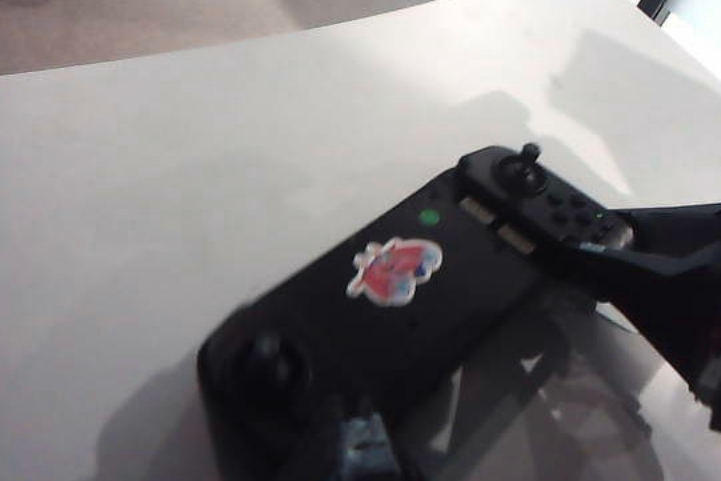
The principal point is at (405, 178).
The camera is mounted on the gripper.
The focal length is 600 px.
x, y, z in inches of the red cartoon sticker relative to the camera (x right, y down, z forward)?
(-0.2, 1.7, 11.3)
